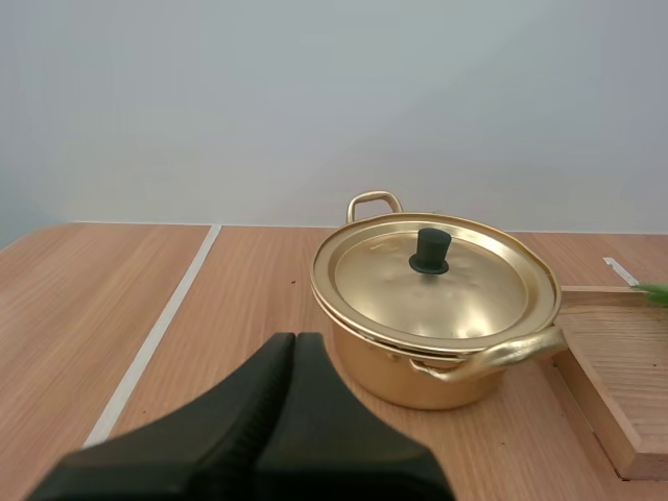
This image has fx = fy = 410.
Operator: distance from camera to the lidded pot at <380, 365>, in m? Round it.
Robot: Around 0.25 m
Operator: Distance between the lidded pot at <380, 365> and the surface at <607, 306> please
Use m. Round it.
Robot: Around 0.24 m
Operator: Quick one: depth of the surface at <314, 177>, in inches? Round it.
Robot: Around 18 in
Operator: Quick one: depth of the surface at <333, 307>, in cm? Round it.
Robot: Around 25 cm
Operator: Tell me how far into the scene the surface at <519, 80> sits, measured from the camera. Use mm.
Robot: Around 410 mm
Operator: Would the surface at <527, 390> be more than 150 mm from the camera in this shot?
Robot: Yes
